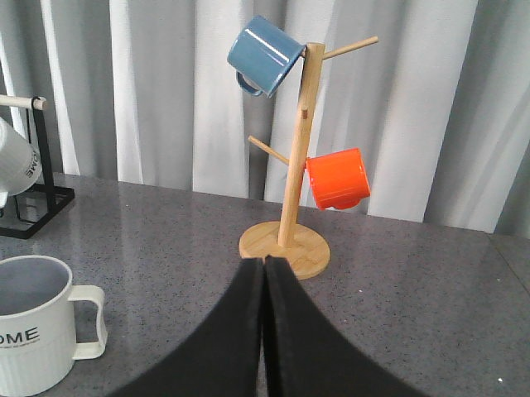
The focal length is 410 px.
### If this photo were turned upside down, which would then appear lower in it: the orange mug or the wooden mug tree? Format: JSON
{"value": "the orange mug"}

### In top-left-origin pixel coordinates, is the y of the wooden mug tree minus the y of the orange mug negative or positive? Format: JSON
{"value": "positive"}

